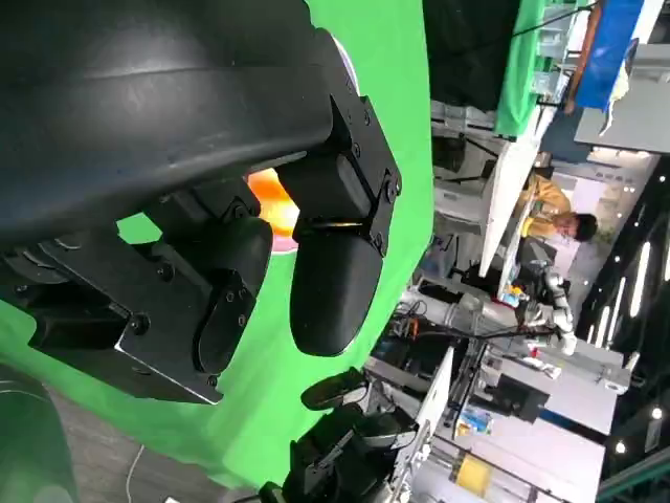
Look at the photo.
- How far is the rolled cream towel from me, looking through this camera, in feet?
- The camera can't see the rolled cream towel from here.
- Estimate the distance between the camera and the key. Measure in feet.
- I'd need a view that shows the key, and this one doesn't.
